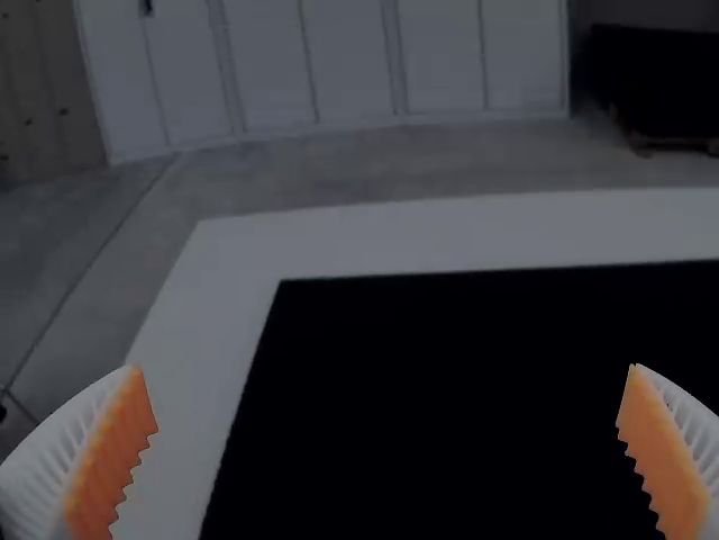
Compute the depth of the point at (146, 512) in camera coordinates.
~58.6 cm

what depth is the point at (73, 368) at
~198.6 cm

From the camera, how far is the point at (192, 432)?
~68.8 cm

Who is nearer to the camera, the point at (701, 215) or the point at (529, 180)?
The point at (701, 215)

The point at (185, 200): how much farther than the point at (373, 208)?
~194.2 cm

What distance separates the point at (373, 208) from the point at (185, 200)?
~222.2 cm

